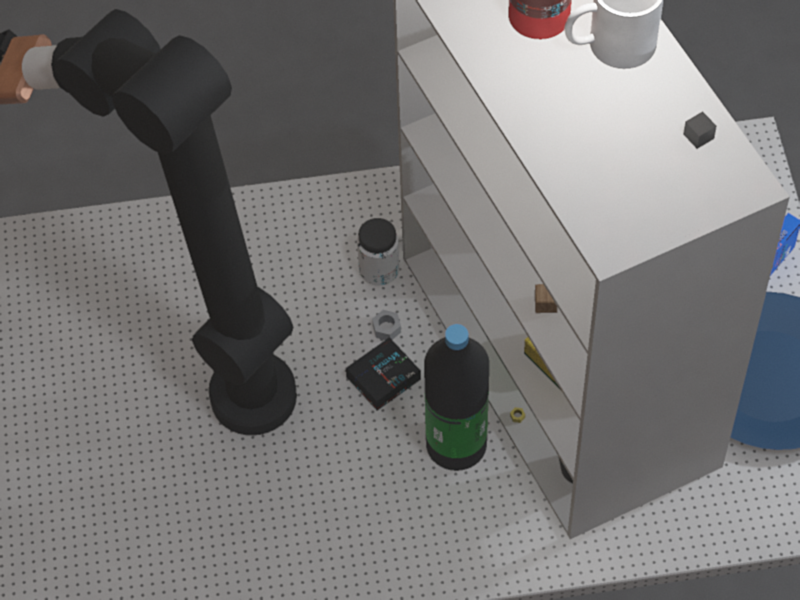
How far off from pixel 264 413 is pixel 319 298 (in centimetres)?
22.8

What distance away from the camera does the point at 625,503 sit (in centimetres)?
288.4

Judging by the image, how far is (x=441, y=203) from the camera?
9.775 ft

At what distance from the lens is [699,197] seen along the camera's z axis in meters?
2.366

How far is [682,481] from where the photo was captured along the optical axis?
9.576 feet

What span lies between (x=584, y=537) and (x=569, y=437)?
7.51 inches

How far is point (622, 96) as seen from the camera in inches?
96.14

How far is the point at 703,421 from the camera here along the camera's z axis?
277.8 cm

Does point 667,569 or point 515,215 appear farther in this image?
point 667,569

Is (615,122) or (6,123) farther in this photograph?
(6,123)

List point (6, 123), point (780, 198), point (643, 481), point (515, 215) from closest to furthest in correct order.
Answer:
point (780, 198)
point (515, 215)
point (643, 481)
point (6, 123)

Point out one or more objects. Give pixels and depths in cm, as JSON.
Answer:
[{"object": "jar", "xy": [378, 251], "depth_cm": 303.5}, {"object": "block", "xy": [544, 300], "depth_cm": 266.1}]

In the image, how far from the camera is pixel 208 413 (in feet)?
9.879

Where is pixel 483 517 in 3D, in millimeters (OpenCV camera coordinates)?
(117, 306, 2916)

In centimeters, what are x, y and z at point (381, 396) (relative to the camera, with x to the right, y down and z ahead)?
(-2.7, 13.9, 298.6)

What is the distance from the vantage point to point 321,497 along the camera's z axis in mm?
2937

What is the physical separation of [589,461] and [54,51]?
0.882 m

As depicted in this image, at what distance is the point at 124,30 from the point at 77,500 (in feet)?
2.275
